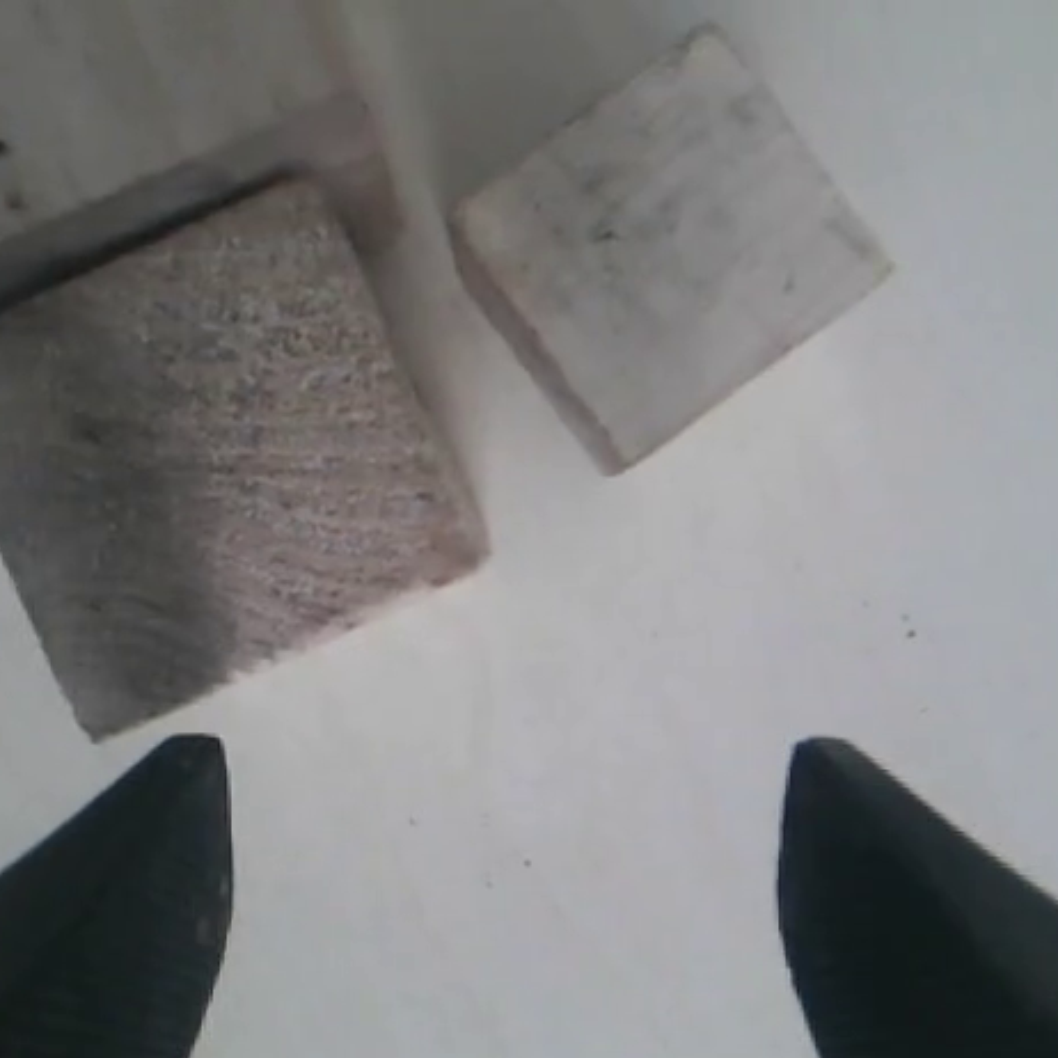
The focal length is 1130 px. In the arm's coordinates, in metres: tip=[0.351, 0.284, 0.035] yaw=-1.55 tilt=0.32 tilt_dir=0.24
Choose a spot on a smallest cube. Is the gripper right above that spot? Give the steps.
Smallest cube: at (667, 241)
Where the gripper would land: (516, 700)
Offset right in the image: about 0.017 m
Offset up in the image: about 0.063 m
Image right, in the arm's axes = (cos(yaw), sin(yaw)) = (cos(-1.55), sin(-1.55)) = (0.021, -1.000)
Image up, in the arm's axes = (-sin(yaw), cos(yaw)) = (1.000, 0.021)
Move = offset right * image right + offset up * image up = 0.017 * (0.021, -1.000) + 0.063 * (1.000, 0.021) = (0.063, -0.016) m
Goal = tip + move = (0.351, 0.284) + (0.063, -0.016) = (0.414, 0.268) m
Distance to move = sqrt(0.063^2 + (-0.016)^2) = 0.065 m
Lined up (within 0.02 m)? 0.065 >= 0.02, so no
